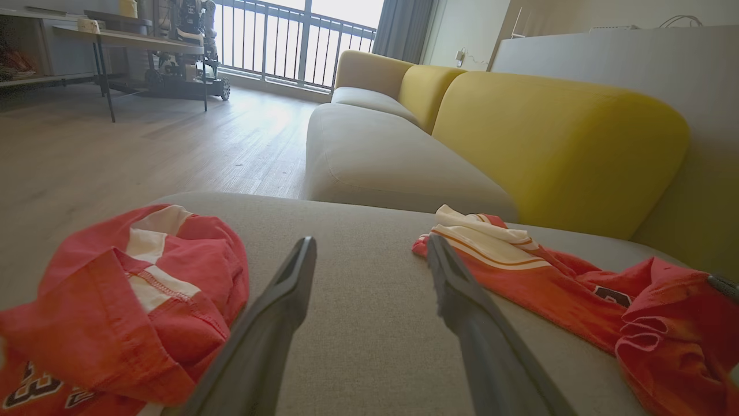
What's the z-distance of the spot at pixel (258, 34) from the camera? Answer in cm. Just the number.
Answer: 336.6
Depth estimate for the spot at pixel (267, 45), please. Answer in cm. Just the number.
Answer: 343.1
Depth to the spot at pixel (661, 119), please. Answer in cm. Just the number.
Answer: 63.9
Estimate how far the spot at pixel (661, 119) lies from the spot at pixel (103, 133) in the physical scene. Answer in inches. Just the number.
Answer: 88.9
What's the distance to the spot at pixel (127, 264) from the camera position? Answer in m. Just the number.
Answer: 0.200
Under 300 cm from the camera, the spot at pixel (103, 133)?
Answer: Yes.
